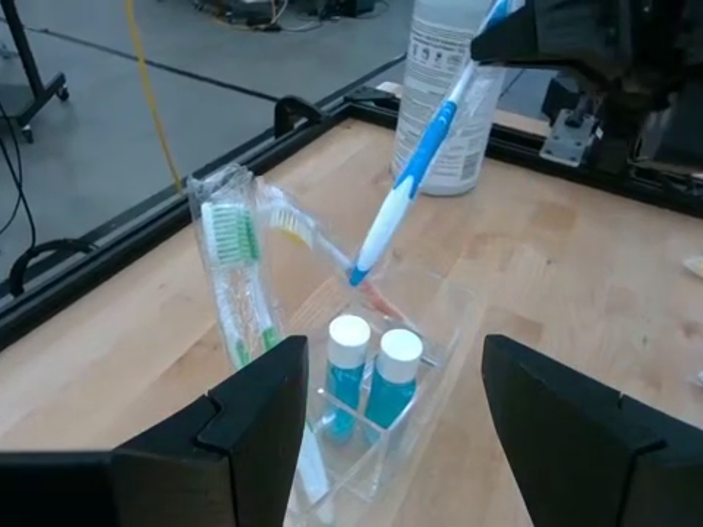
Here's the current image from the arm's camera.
Q1. Of the wrapped green toothbrush at column 236, row 264 and pixel column 538, row 43, which one is farther from the camera?
A1. pixel column 538, row 43

Q2. i need the depth for pixel column 202, row 66
A2. ~3218 millimetres

Q3. Can you tell if pixel column 577, row 166 is more than 400 millimetres away from the camera? Answer yes or no.
A3. yes

